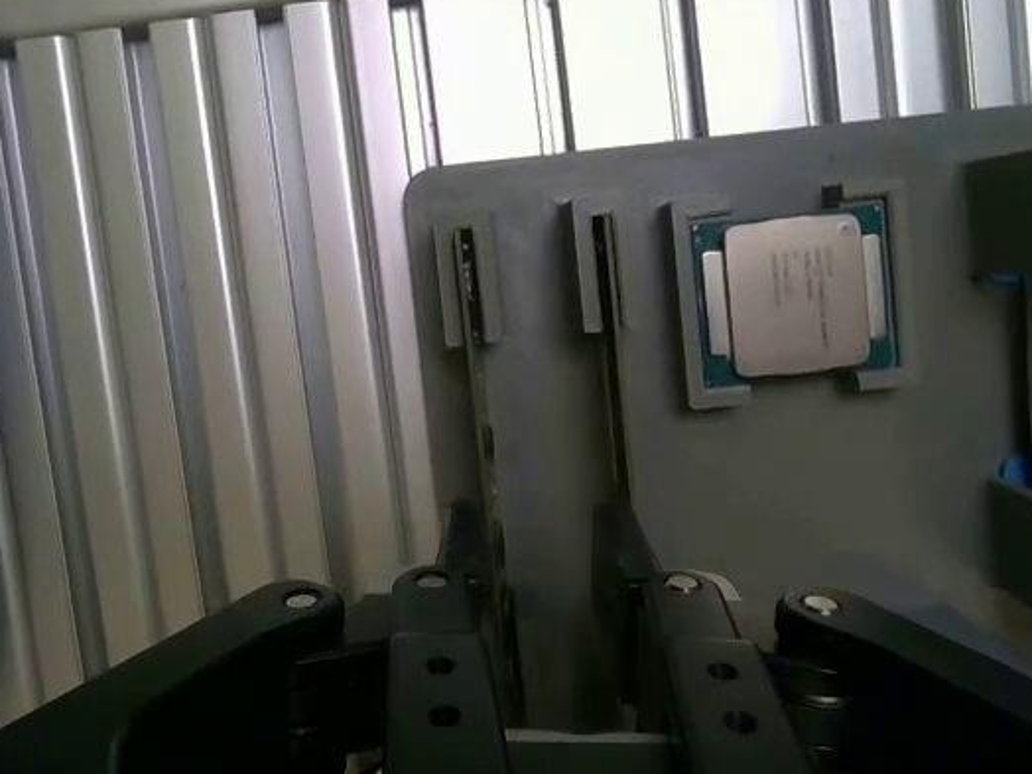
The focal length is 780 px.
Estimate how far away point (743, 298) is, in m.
0.211
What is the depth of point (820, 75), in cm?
23.0
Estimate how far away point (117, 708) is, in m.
0.079
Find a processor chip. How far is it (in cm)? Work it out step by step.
Position in the image: (796, 266)
Opposite edges: (789, 217), (805, 374)
Size in the image = √((805 − 789)² + (374 − 217)²) = 158 px
Real size ≈ 4.3 cm
Distance = focal length × real size ÷ size in the image = 780 × 4.3 ÷ 158 = 21.2 cm
